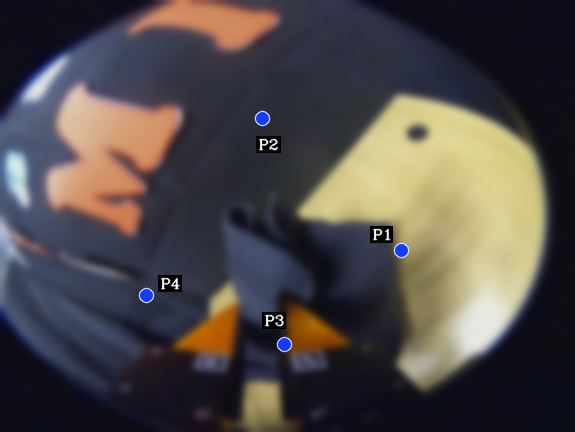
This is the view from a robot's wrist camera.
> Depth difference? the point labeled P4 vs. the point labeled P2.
Roughly 278 mm.
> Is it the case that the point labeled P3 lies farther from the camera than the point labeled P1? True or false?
False.
